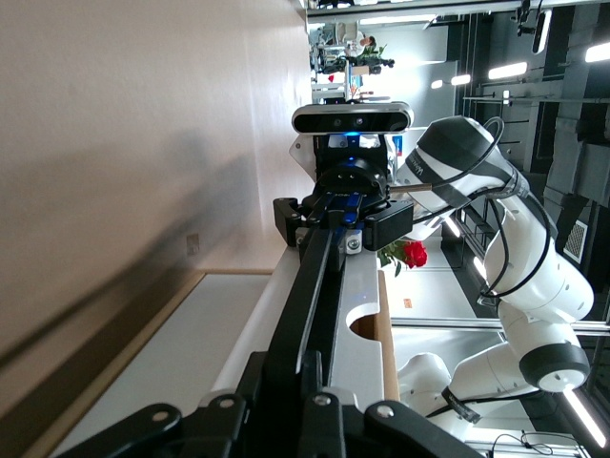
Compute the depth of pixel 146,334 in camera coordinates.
Depth: 31 centimetres.
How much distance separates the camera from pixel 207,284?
About 38 centimetres.
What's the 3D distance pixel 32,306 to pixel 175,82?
I get 25 centimetres.
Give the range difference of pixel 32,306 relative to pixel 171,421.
10 centimetres more distance.
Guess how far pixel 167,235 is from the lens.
36 centimetres.
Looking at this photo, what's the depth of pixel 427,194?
It's roughly 46 centimetres from the lens.
